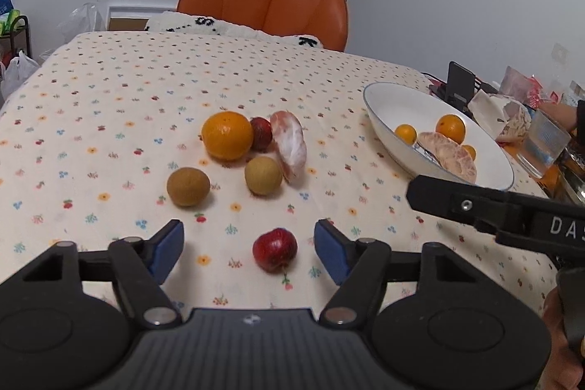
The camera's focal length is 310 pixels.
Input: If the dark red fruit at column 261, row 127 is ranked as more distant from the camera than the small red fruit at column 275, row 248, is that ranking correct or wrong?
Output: correct
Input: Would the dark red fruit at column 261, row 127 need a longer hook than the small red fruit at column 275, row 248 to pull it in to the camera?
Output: yes
